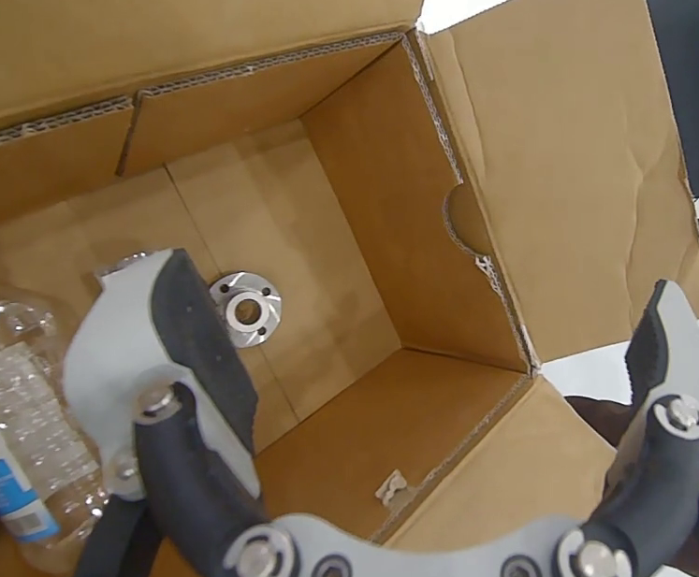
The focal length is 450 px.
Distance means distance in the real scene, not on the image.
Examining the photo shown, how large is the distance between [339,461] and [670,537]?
0.879 ft

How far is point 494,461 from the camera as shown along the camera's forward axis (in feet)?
0.846

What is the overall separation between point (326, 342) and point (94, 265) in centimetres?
16.9

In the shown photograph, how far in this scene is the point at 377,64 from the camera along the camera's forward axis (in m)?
0.265

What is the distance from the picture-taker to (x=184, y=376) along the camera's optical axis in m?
0.092

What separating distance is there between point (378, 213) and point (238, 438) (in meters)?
0.264

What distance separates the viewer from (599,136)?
23.6cm

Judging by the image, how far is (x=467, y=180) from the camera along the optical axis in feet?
0.847

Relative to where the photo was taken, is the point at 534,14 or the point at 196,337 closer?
the point at 196,337

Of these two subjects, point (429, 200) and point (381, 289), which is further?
point (381, 289)

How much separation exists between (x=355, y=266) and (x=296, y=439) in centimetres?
14.5

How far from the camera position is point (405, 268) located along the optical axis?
1.149ft

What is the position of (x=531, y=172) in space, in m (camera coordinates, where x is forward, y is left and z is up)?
(0.252, -0.109, 0.070)

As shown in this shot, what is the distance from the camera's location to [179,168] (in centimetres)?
31.9

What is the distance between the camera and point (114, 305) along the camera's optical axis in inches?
3.86

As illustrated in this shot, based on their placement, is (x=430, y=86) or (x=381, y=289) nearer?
(x=430, y=86)

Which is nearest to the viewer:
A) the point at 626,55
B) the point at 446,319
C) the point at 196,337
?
the point at 196,337

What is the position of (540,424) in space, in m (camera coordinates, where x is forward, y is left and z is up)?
(0.272, -0.120, -0.087)

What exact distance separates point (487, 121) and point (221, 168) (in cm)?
19.0

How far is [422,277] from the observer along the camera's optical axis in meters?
0.339

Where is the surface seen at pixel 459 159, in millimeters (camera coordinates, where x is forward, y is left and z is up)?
(255, -64, 76)

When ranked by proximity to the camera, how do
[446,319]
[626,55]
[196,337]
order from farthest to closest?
[446,319] → [626,55] → [196,337]

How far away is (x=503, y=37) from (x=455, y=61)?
30 mm
